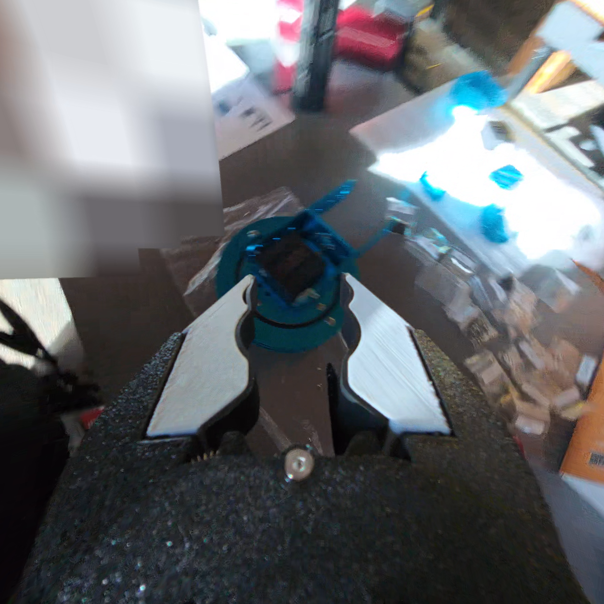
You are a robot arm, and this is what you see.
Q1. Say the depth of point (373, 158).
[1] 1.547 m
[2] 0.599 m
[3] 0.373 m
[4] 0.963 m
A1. 3

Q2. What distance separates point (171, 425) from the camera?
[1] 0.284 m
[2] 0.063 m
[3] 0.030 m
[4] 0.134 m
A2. 2

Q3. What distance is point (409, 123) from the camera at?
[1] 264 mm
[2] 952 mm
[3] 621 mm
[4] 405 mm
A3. 4

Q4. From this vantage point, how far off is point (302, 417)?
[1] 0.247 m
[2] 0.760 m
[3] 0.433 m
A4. 1

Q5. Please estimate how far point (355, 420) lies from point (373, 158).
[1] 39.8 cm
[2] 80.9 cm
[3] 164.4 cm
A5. 1

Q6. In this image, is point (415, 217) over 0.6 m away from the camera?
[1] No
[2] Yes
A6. 1

